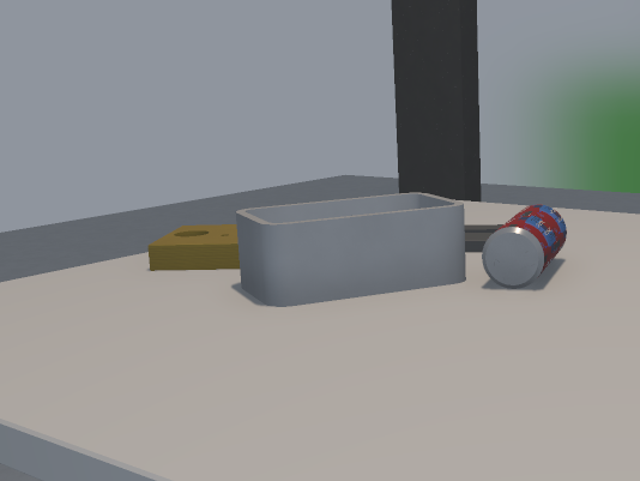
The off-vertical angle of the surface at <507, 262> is 0°.
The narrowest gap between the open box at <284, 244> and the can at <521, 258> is 21 mm.
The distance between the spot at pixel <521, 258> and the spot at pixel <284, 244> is 197 mm.
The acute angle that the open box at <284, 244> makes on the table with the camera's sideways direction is 20°.
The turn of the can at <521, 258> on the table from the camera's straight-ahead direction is 22°.
